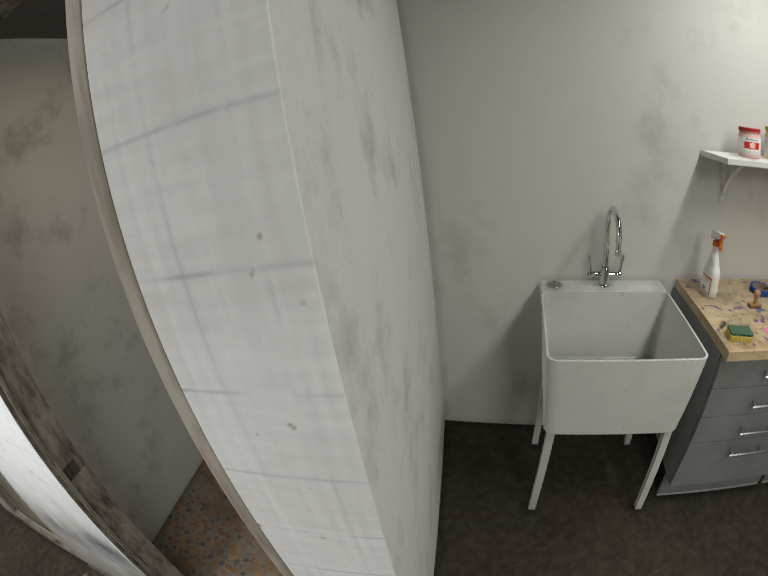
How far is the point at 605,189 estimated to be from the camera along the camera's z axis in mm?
1378

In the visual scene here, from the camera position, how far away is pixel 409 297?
971mm

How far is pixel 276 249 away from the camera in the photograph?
1.170ft

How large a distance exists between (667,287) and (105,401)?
8.189 feet

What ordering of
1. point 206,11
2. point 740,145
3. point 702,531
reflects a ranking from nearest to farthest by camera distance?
point 206,11 < point 740,145 < point 702,531

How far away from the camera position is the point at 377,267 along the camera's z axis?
626 mm

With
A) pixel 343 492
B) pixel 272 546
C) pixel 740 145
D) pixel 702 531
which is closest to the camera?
pixel 343 492

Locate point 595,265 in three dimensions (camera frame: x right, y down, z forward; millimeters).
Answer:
(897, -95, 1520)

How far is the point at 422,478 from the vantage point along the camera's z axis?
1.04 m

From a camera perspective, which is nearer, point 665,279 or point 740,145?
point 740,145

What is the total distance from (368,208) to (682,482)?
5.595ft

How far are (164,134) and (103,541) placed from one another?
4.655ft

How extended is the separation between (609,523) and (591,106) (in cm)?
171.3

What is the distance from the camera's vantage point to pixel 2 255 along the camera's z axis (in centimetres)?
92.3

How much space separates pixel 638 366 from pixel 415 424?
710 millimetres

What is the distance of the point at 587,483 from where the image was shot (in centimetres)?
153.2

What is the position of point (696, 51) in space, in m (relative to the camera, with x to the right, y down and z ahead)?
(1.209, -0.915, 1.002)

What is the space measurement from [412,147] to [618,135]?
0.81m

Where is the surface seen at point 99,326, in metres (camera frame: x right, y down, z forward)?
(-1.214, 0.164, 1.389)

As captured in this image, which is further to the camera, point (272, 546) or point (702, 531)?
point (702, 531)

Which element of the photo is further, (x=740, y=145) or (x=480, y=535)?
(x=480, y=535)

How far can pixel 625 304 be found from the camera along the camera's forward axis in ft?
4.67

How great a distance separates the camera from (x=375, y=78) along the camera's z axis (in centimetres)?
71.8
